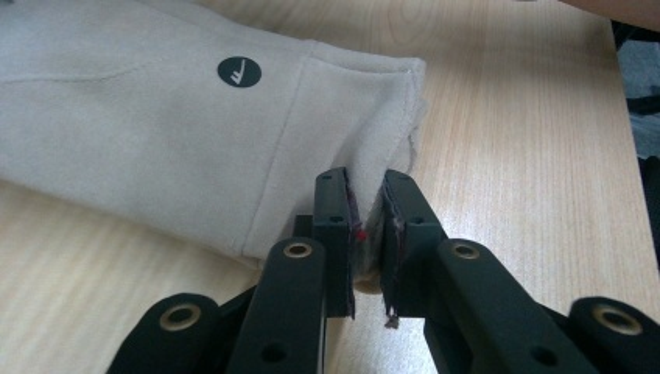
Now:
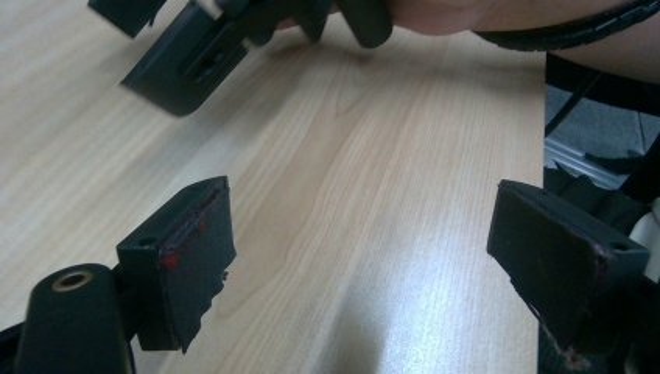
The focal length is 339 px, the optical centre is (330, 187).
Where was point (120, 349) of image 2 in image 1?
on the gripper
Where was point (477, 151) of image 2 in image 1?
[554, 174]
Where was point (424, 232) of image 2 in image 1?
hidden
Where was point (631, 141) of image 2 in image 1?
[653, 75]
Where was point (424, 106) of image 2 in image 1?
[473, 117]
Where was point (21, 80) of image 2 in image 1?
out of view
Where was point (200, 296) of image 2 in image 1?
on the gripper
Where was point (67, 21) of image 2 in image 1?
out of view
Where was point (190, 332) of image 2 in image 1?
on the gripper
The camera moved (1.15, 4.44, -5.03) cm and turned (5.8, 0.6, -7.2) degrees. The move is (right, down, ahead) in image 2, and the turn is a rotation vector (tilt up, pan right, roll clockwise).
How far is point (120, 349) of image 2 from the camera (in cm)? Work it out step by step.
Match in image 1: it moves with the camera, so can't triangulate
Estimated depth ≈ 4.8 cm
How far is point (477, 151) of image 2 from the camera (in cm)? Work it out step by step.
Match in image 1: (554, 174)
Lens distortion: small
With the camera's turn undone = (554, 174) rotated by (-5.8, -0.6, 7.2) degrees = (548, 236)
Shift in y = 236 - 151 = 85 px
Pixels from centre = 236 - 187 = 49 px
Depth = (focal length * move down - pixels from centre * move ahead) / shift = (339 * 4.44 - 49 * (-5.03)) / 85 = (1505.16 - (-246.47)) / 85 = 1751.63 / 85 = 20.6 cm
